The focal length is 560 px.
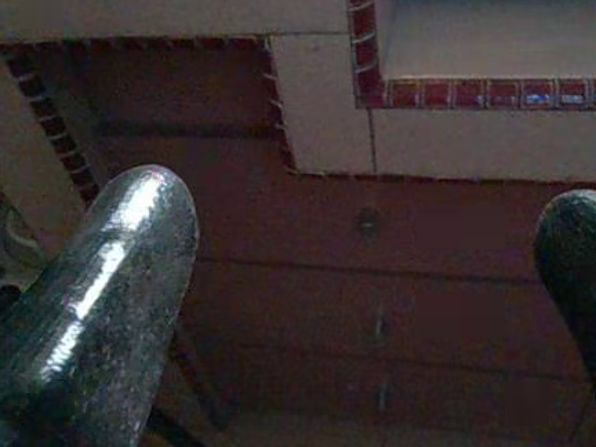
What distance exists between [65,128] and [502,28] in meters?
0.35

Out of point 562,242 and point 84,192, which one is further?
point 84,192

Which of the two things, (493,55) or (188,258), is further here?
(493,55)

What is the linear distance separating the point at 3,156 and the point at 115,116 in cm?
11.7

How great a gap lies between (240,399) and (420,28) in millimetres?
683

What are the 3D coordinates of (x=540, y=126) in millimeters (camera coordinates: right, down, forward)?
(143, -58, 317)

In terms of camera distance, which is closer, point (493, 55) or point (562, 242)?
point (562, 242)

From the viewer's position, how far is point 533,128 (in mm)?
320

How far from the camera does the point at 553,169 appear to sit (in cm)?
34.0

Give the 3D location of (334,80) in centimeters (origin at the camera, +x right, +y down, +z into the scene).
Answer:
(2.2, -8.6, 32.8)

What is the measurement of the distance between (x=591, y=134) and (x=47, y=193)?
0.46m

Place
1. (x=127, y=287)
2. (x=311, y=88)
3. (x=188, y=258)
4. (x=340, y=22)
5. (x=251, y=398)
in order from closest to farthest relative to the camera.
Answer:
(x=127, y=287) < (x=188, y=258) < (x=340, y=22) < (x=311, y=88) < (x=251, y=398)

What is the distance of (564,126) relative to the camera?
0.31 metres

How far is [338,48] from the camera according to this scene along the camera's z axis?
31.1 cm

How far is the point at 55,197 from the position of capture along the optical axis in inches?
20.98

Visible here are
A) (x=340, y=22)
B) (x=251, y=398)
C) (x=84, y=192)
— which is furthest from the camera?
(x=251, y=398)

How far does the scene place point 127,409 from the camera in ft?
0.25

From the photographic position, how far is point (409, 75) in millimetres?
333

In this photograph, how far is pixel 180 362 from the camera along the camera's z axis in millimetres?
775

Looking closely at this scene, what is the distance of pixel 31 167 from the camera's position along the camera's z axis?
506mm

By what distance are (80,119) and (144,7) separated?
7.05 inches

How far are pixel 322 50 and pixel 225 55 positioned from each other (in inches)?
3.96

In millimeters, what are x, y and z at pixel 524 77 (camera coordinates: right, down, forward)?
(133, -85, 313)
